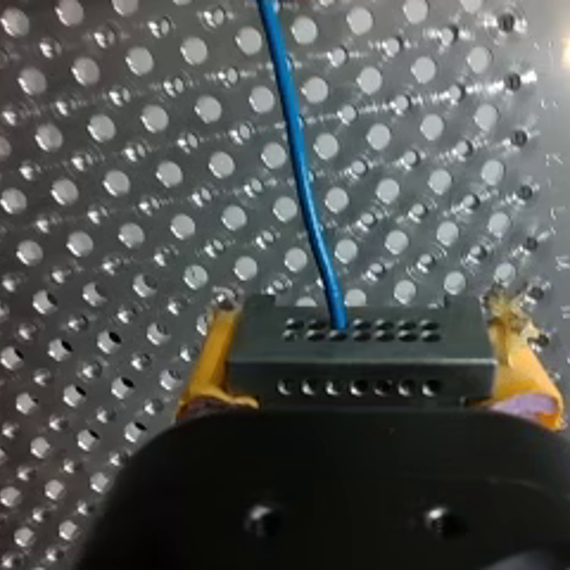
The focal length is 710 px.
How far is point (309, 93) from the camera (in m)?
0.277
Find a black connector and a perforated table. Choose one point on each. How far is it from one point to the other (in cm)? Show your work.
Black connector: pixel (357, 371), depth: about 10.9 cm
Perforated table: pixel (36, 179), depth: about 27.4 cm
Difference across the image: about 13.7 cm
Depth difference = 27.4 - 10.9 = 16.5 cm
Total distance = sqrt(difference across the image^2 + depth difference^2) = sqrt(13.7^2 + 16.5^2) = 21.4 cm
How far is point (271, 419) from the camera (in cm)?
8.7
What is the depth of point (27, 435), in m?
0.303
